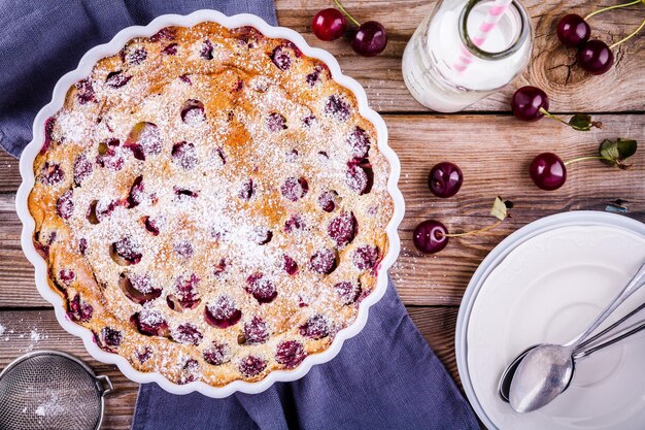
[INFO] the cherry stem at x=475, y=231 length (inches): 1.9
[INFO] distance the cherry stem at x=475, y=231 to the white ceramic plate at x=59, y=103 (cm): 30.8
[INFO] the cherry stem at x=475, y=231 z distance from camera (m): 0.676
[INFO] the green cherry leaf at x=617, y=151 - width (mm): 22
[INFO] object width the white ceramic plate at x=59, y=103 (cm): 25.5
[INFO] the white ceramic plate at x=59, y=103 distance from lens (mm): 600
